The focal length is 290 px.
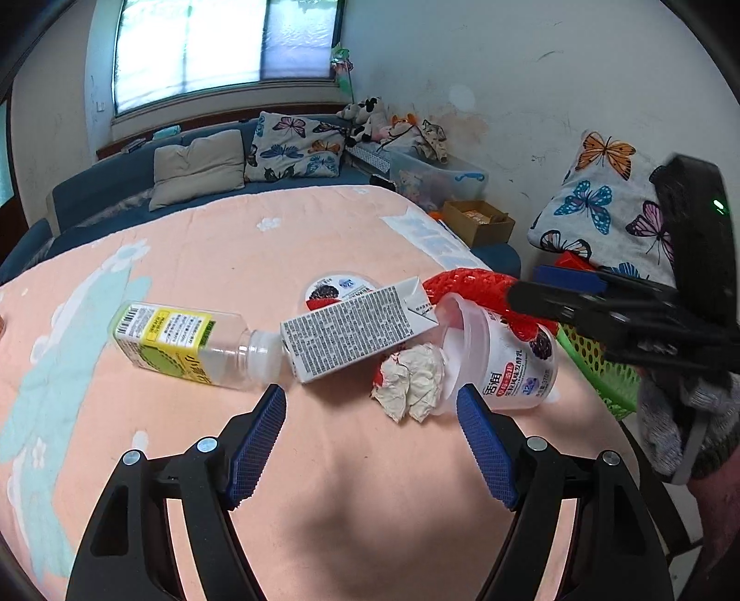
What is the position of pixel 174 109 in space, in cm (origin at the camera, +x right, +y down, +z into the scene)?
(-156.8, -165.8, 142.5)

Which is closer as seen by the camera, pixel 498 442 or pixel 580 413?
pixel 498 442

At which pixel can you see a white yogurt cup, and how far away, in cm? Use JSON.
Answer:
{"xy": [503, 361], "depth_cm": 17.0}

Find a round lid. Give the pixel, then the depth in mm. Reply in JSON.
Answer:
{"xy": [335, 291], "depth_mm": 285}

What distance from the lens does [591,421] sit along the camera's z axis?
0.21 m

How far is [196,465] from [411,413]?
16.4 cm

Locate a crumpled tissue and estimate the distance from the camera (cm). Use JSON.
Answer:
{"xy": [411, 381], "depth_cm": 19.3}

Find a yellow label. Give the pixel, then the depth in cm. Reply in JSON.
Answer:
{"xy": [184, 345], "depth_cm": 17.4}

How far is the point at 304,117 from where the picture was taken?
1488 mm

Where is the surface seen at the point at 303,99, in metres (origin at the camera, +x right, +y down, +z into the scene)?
(-0.561, -1.849, 1.880)

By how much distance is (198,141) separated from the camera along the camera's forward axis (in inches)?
48.34

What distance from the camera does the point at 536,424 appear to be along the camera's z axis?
0.21m

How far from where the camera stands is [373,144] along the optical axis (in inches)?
59.45

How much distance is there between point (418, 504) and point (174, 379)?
0.734 feet

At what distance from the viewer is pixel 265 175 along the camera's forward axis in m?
1.44

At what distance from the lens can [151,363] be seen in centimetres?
19.3

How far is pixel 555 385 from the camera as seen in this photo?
24.5 centimetres

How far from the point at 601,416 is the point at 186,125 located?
246.8cm

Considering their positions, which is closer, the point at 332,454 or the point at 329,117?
the point at 332,454

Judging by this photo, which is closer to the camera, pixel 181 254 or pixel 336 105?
pixel 181 254

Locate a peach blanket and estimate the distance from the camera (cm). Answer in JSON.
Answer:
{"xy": [231, 258], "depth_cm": 34.1}

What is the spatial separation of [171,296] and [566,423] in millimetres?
449

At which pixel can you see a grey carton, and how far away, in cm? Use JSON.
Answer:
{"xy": [351, 331], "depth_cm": 18.4}
